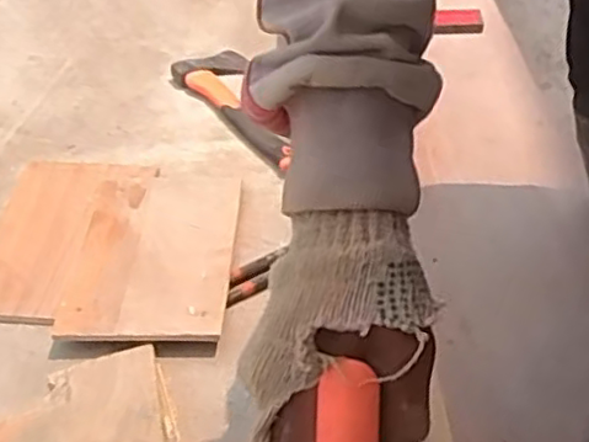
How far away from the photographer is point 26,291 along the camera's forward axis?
98.4cm

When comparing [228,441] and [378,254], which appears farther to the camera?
[228,441]

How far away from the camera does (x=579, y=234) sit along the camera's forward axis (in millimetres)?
714

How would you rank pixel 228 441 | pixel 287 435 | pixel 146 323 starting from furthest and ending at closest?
pixel 146 323
pixel 228 441
pixel 287 435

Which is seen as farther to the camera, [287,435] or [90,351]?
[90,351]

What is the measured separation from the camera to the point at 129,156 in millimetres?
1197

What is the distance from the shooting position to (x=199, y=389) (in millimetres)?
857

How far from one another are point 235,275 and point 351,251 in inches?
26.24

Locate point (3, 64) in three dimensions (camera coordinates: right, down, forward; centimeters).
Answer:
(-53.4, -28.0, 143.9)

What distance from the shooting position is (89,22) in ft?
5.008

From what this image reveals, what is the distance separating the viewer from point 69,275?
981 millimetres

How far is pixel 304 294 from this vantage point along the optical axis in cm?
32.5

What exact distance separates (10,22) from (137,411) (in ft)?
3.387

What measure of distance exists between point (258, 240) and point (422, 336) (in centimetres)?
72.3

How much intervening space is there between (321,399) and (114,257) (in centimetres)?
71.0

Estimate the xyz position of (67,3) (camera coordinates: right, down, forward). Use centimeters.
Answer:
(-46.3, -43.6, 161.3)

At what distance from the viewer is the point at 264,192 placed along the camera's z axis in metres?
1.111

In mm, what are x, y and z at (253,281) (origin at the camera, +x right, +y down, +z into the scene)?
(-52, 79, 972)

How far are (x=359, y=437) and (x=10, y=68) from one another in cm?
130.1

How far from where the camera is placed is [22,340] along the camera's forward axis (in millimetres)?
925

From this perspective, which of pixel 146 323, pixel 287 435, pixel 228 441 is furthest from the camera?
pixel 146 323

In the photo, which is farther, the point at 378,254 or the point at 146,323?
the point at 146,323

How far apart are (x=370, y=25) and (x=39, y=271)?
30.36 inches
